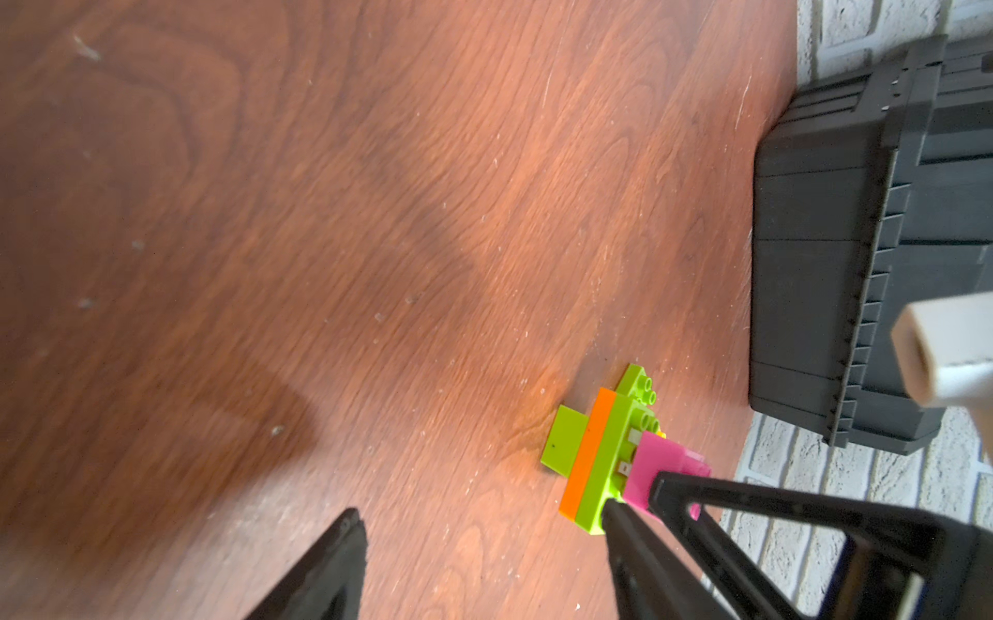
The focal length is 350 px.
The side offset from the fingertips to the orange lego block at pixel <591, 456> works out to 0.052 m right.
Measured along the approach axis, the fingertips are short of the orange lego block at pixel <591, 456> by 0.066 m.
